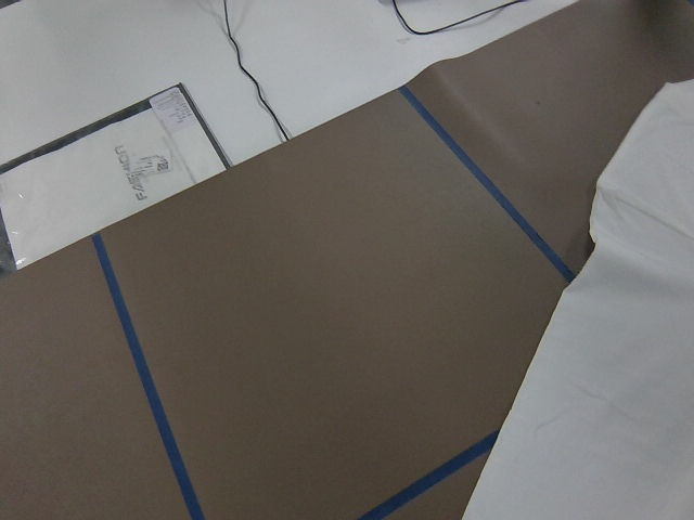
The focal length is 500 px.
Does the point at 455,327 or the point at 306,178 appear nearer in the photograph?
the point at 455,327

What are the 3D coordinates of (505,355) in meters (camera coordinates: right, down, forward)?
(0.145, 0.085, 0.463)

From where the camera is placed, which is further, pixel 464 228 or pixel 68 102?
pixel 68 102

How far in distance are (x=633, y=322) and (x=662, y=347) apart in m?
0.031

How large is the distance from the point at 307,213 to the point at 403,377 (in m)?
0.206

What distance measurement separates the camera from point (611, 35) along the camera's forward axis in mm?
638

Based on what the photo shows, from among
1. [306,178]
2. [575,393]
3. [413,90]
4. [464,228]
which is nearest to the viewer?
[575,393]

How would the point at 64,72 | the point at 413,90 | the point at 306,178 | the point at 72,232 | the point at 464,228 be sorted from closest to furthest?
the point at 464,228, the point at 306,178, the point at 413,90, the point at 72,232, the point at 64,72

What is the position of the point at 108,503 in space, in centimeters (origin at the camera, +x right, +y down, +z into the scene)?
(-20.5, 20.7, 43.2)

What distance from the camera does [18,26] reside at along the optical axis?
0.907 metres

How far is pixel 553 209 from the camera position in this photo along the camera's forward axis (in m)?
0.529

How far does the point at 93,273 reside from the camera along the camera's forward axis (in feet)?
1.771

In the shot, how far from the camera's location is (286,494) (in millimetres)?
425

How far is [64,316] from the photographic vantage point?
0.519 meters

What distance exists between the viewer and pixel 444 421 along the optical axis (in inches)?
17.39

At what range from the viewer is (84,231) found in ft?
2.263

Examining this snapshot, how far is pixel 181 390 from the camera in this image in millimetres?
474

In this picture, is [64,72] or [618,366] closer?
[618,366]

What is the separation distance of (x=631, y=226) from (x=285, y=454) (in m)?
0.403

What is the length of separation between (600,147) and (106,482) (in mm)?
599

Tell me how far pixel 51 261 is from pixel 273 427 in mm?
315

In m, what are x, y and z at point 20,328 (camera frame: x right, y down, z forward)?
(-0.336, 0.068, 0.516)

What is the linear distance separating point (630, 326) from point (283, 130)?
522mm
